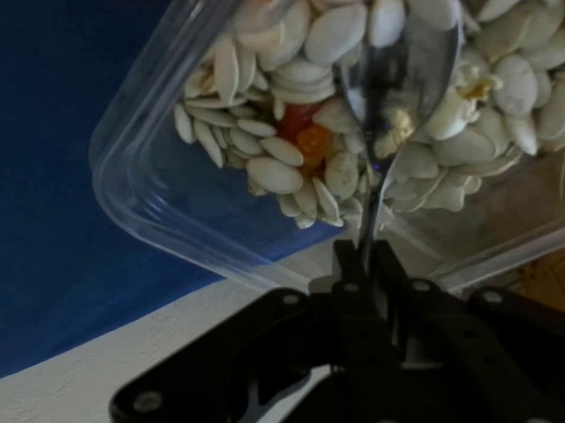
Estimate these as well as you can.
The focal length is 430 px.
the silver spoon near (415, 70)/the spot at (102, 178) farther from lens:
The spot at (102, 178).
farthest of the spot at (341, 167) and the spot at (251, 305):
The spot at (341, 167).
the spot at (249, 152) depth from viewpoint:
157 mm.
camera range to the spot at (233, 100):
133 mm.
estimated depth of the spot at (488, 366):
86 mm.
